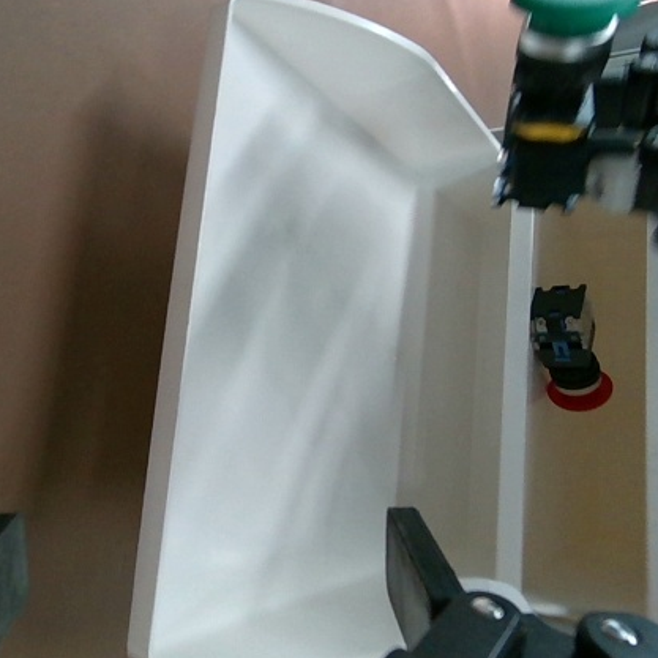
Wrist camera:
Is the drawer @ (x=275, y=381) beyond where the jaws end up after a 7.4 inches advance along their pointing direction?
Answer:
No
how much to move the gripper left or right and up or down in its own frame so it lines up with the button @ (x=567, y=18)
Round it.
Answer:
The alignment correction needed for the button @ (x=567, y=18) in gripper coordinates is 0.12 metres to the right and 0.15 metres up.
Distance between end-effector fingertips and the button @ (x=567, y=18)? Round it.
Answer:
The button @ (x=567, y=18) is located 0.20 metres from the end effector's fingertips.
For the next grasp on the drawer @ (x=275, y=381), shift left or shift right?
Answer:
In this image, the drawer @ (x=275, y=381) sits on the gripper's right.
